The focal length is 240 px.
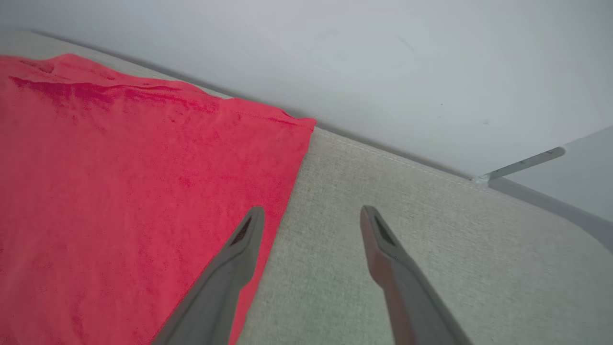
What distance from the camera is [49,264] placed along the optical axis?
18.4 cm

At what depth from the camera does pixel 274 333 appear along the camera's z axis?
0.181 meters

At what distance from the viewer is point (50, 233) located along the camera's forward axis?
0.191 m

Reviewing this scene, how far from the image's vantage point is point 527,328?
21.0 cm

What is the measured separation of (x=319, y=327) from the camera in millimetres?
186

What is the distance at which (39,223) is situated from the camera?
0.194 metres

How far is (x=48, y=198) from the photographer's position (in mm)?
200
